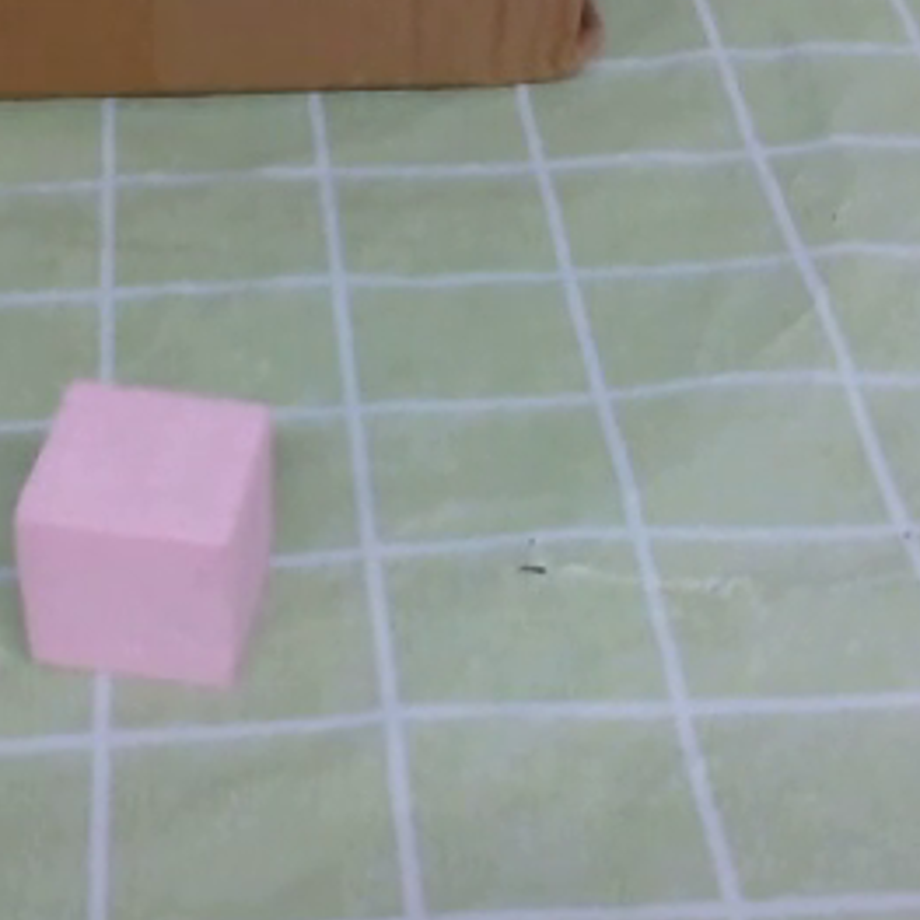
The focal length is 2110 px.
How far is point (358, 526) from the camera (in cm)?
40.0
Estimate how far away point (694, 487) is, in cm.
40.9
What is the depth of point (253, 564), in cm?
37.3
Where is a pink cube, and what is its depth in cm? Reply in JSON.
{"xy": [141, 526], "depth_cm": 34.8}
